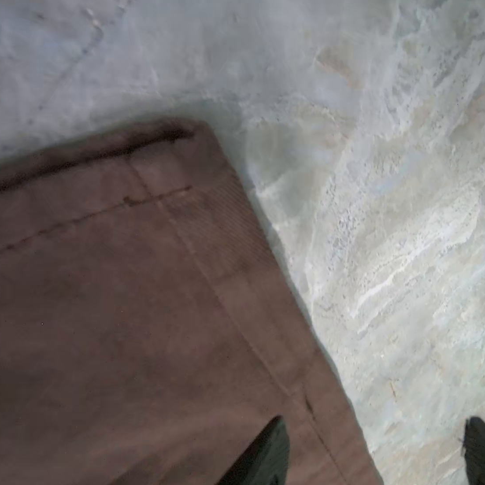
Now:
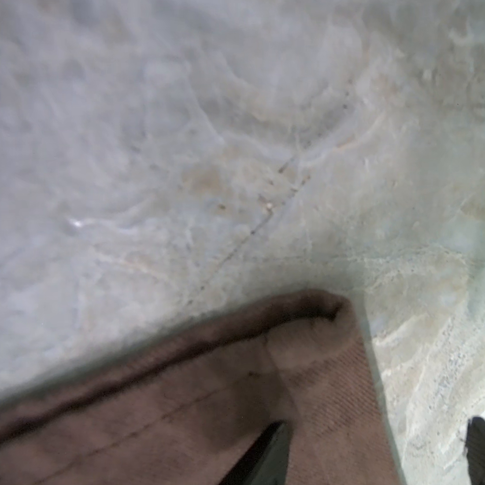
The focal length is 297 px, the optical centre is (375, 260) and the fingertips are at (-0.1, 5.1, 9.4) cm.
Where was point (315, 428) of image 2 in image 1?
[212, 271]
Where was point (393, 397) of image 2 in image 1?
[287, 253]
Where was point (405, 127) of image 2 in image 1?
out of view
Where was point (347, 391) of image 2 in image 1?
[237, 236]
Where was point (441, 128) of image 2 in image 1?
out of view
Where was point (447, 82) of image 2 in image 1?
out of view
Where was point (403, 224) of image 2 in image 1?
[256, 67]
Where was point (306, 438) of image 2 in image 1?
[204, 279]
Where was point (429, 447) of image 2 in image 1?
[338, 310]
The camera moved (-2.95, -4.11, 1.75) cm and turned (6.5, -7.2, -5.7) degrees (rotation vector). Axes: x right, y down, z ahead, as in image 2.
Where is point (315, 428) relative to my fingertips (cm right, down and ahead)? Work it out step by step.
Match in image 1: (212, 271)
Lens distortion: small
Corrected for the turn = (212, 271) rotated by (-6.5, 7.2, 5.7) degrees = (255, 290)
Parallax in y = 290 − 428 = -138 px
Pixels from centre = 290 − 260 = 30 px
Depth = (focal length × move down − pixels from centre × move ahead) ÷ parallax = (297 × (-4.11) − 30 × 1.75) ÷ (-138) = (-1220.67 − 52.5) ÷ (-138) = -1273.17 ÷ (-138) = 9.2 cm
Right of the camera ≈ -1.9 cm
Down from the camera ≈ 4.9 cm
Offset = (right, down, depth) − fingertips = (-1.9, 4.9, 9.2) − (-0.1, 5.1, 9.4) = (-1.8, -0.2, -0.2) cm
Would closing now pinch that exact spot? yes
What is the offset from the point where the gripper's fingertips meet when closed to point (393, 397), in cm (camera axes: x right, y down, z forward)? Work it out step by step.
Match in image 1: (287, 253)
Lens distortion: small
Corrected for the turn = (287, 253) rotated by (-6.5, 7.2, 5.7) degrees = (326, 280)
Parallax in y = 280 − 397 = -117 px
Pixels from centre = 280 − 260 = 20 px
Depth = (focal length × move down − pixels from centre × move ahead) ÷ parallax = (297 × (-4.11) − 20 × 1.75) ÷ (-117) = (-1220.67 − 35) ÷ (-117) = -1255.67 ÷ (-117) = 10.7 cm
Right of the camera ≈ 0.6 cm
Down from the camera ≈ 4.6 cm
Offset = (right, down, depth) − fingertips = (0.6, 4.6, 10.7) − (-0.1, 5.1, 9.4) = (0.7, -0.5, 1.3) cm
Would closing now pinch that exact spot? maybe
